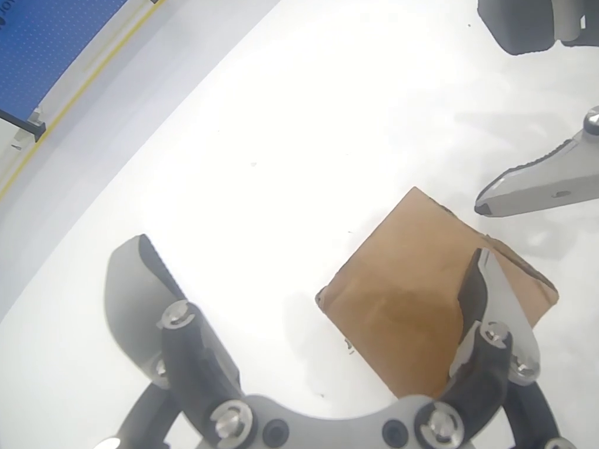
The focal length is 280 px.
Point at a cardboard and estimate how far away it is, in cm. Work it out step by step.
Pixel: (390, 300)
Edge pixels: (373, 368), (491, 237)
Size in pixels = sqrt((491 - 373)^2 + (368 - 237)^2) = 176 px
True size ≈ 8.0 cm
Distance from the camera = focal length * true size / size in pixels = 280 * 8.0 / 176 = 12.7 cm
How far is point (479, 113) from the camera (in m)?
0.232
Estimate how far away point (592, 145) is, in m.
0.088
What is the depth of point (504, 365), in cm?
7.5
